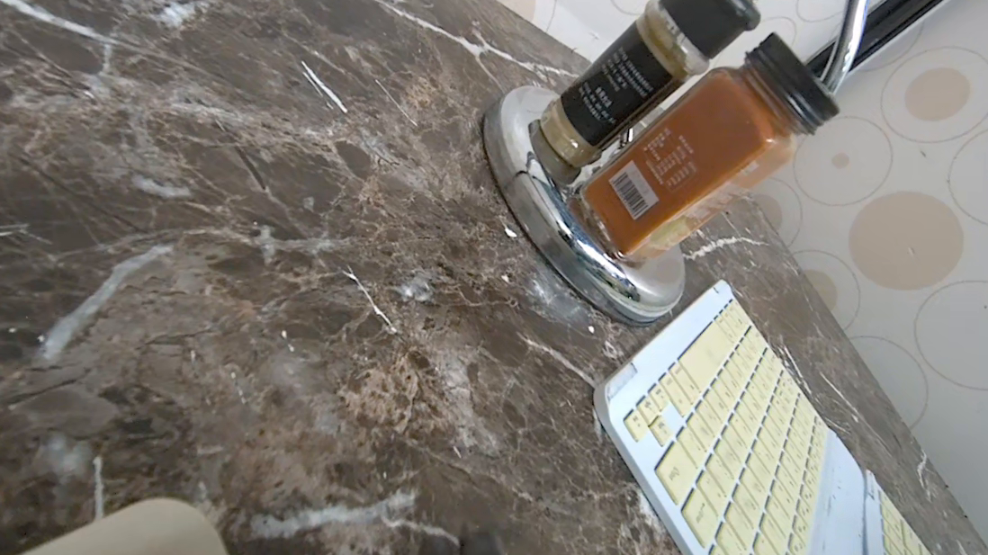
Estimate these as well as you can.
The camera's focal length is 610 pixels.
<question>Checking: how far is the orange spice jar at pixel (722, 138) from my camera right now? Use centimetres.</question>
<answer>~25.5 centimetres</answer>
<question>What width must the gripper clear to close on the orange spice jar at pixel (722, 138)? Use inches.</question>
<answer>~1.8 inches</answer>
